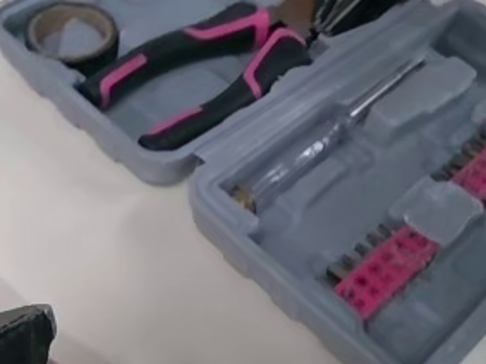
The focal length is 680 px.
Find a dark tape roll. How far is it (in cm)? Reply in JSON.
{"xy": [48, 21], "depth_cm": 31.4}
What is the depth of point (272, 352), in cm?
24.6
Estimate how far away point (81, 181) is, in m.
0.28
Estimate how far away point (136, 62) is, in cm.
29.5
